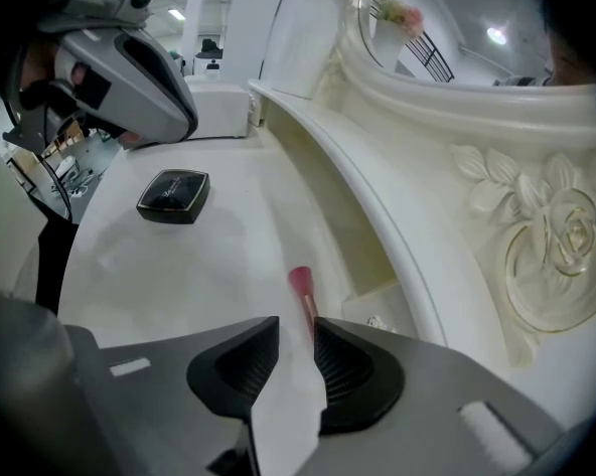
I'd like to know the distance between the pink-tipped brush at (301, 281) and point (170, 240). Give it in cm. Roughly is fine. 13 cm
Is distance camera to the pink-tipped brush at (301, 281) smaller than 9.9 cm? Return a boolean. false
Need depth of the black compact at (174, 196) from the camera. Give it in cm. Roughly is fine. 12 cm
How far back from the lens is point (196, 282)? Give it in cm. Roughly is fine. 11 cm
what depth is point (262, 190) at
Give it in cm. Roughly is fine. 19 cm
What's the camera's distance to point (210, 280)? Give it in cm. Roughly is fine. 12 cm
